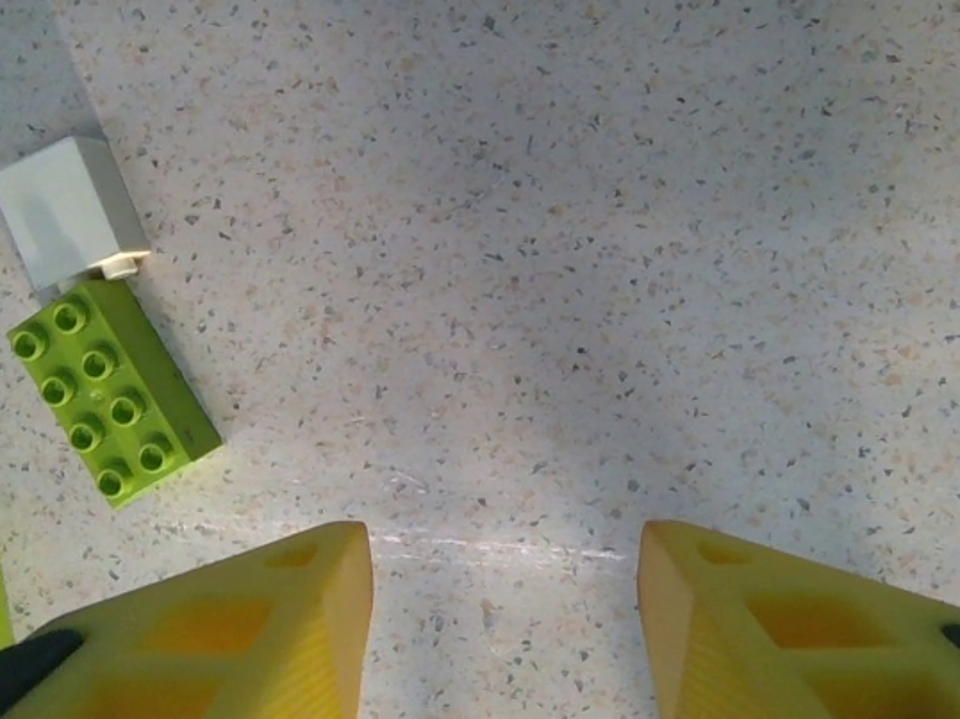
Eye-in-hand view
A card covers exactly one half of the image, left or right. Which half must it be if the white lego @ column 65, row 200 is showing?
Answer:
Right
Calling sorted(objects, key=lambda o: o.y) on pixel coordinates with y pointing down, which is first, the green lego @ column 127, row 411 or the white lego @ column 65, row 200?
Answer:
The white lego
